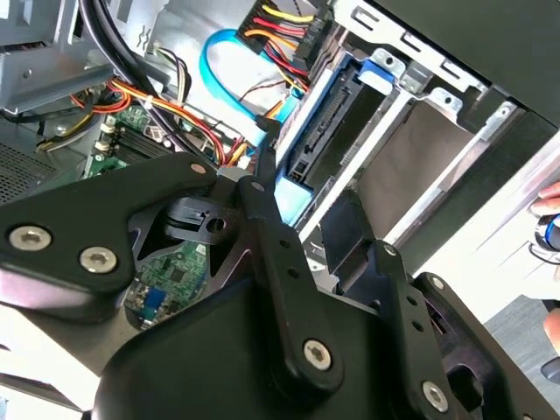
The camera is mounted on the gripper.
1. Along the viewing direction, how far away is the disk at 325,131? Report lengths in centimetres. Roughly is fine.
19 cm
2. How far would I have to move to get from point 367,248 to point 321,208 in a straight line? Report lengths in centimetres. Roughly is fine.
9 cm
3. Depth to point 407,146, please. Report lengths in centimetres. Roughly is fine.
29 cm
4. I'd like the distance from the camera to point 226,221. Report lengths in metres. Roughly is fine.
0.11 m
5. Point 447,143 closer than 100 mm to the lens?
no
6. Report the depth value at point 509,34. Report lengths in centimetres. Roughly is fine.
14 cm
